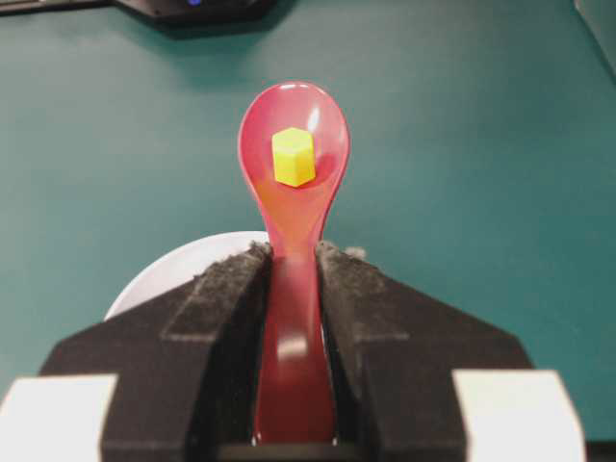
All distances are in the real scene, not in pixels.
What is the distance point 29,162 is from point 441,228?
1.042 ft

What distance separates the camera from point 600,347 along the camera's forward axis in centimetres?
38.3

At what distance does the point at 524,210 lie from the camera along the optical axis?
448 mm

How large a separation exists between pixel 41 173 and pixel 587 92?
0.446 m

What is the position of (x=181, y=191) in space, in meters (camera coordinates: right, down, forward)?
(-0.091, -0.036, 0.465)

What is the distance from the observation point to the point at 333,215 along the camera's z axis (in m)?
0.449

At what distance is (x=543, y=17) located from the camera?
58.8 centimetres

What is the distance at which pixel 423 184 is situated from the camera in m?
0.465

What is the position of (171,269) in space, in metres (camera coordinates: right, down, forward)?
(-0.076, 0.017, 0.359)

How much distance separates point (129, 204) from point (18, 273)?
3.49 inches

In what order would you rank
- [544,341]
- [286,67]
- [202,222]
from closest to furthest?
1. [544,341]
2. [202,222]
3. [286,67]

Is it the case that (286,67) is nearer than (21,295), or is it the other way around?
(21,295)

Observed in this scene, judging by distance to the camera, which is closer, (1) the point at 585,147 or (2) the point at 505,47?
(1) the point at 585,147

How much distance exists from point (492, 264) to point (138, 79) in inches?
13.17

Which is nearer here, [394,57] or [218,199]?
[218,199]

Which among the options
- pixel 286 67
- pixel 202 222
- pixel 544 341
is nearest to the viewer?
pixel 544 341

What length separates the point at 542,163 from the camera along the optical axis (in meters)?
0.476

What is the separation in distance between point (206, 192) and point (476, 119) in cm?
22.5

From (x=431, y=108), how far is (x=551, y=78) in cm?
11.2

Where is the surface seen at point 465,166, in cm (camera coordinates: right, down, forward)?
(12.2, -5.6, 47.5)

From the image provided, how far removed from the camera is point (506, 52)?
1.826 feet

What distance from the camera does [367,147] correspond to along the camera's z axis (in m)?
0.488

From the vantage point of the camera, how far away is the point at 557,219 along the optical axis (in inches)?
17.45
